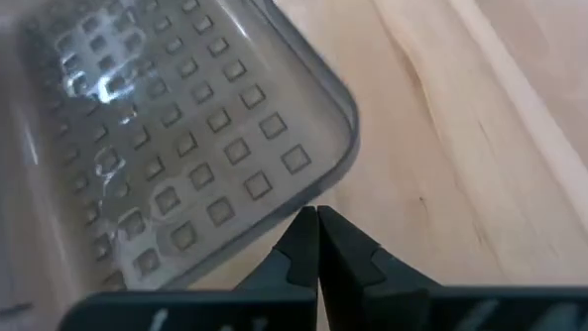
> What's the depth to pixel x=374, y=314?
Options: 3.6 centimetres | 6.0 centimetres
6.0 centimetres
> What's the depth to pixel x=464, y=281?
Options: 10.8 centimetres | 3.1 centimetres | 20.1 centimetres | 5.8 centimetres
10.8 centimetres
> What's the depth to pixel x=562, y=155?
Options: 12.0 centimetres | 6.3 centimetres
12.0 centimetres
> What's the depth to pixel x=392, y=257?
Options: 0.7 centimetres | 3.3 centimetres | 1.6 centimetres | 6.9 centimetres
6.9 centimetres
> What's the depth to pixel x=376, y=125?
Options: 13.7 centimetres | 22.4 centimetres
13.7 centimetres
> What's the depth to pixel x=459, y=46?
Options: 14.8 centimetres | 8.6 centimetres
14.8 centimetres
